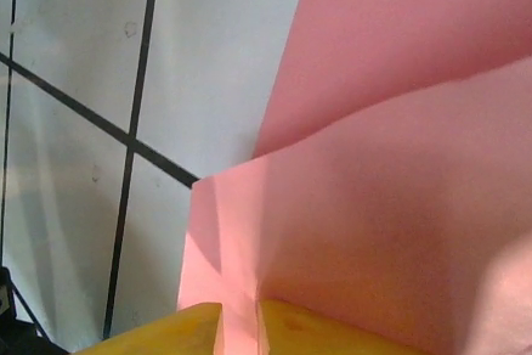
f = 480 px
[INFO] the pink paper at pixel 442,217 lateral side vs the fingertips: right
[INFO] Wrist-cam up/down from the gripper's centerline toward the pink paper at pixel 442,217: up
